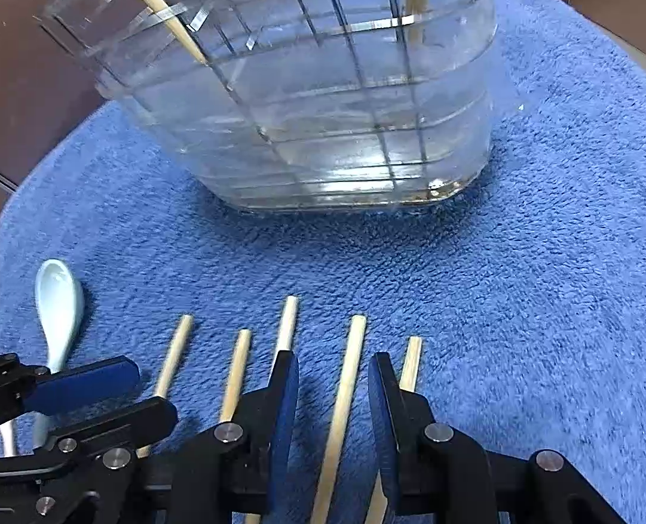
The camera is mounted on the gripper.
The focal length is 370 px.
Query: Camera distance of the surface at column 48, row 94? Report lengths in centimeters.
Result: About 27 cm.
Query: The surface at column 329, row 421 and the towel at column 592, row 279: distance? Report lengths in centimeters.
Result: About 12 cm.
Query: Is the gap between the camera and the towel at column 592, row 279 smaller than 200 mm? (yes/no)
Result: Yes.
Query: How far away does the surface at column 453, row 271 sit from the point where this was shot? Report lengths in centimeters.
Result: About 14 cm.
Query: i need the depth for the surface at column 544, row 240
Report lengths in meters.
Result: About 0.13 m.
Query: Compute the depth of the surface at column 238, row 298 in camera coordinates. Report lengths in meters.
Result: About 0.16 m.
